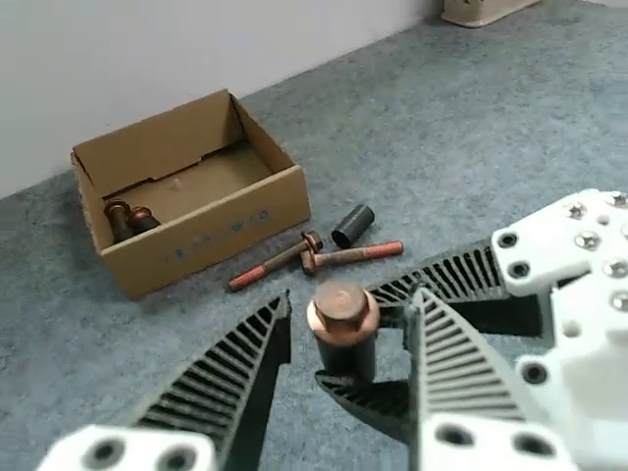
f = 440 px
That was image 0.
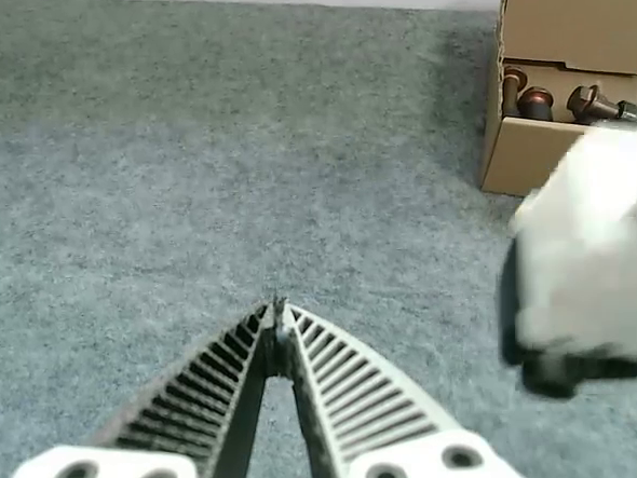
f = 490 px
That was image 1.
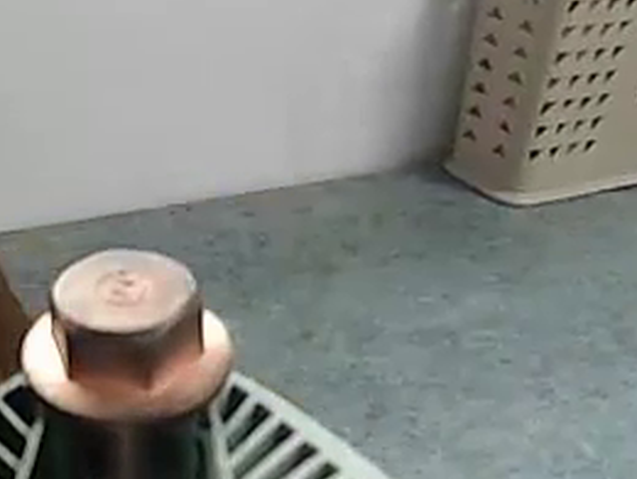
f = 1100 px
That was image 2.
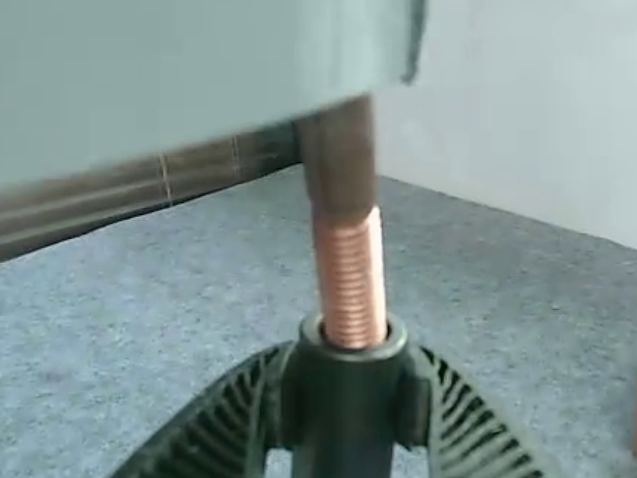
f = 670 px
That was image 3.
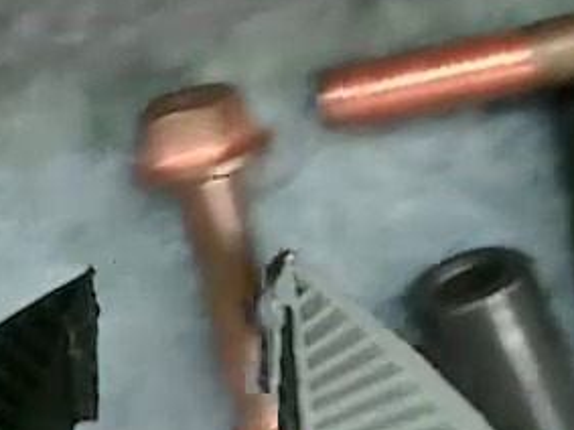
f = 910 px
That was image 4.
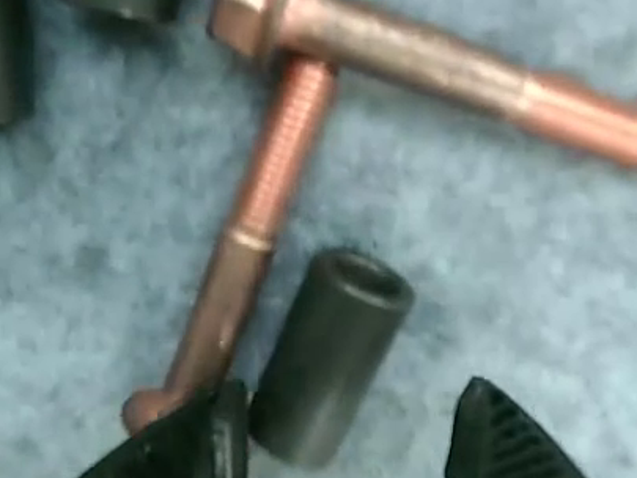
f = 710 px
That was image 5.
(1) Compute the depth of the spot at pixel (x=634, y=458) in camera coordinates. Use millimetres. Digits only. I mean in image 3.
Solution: 322
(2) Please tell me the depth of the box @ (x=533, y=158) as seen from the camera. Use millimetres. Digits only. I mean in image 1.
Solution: 258
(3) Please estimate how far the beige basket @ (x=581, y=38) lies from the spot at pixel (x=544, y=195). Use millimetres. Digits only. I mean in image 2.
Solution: 105
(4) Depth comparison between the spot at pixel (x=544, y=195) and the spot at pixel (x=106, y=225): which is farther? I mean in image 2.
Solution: spot at pixel (x=544, y=195)
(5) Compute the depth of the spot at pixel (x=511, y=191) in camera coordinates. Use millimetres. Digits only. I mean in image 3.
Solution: 613
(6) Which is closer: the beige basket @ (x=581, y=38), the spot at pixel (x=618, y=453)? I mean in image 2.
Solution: spot at pixel (x=618, y=453)
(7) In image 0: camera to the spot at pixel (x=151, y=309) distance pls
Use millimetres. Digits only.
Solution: 317
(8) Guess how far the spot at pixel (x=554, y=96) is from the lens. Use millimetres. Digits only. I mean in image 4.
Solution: 135
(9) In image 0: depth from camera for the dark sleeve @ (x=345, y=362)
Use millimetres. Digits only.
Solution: 134
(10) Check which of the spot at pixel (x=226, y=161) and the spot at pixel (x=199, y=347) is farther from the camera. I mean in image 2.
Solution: spot at pixel (x=226, y=161)
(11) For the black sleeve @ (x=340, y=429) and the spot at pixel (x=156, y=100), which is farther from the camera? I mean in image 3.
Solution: black sleeve @ (x=340, y=429)
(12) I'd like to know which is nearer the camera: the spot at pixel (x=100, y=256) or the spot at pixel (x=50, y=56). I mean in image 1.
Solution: spot at pixel (x=100, y=256)
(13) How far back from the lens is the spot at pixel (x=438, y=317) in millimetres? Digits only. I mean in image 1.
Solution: 236
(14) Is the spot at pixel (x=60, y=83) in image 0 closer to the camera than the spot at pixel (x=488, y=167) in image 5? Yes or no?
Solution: no
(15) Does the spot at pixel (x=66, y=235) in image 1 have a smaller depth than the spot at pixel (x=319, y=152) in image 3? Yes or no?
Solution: no
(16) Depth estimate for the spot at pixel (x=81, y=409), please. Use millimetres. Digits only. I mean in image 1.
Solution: 213
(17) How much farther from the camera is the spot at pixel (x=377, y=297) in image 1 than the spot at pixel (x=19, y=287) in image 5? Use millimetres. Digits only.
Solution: 123
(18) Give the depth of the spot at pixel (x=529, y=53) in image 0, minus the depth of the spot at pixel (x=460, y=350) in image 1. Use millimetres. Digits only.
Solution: 295
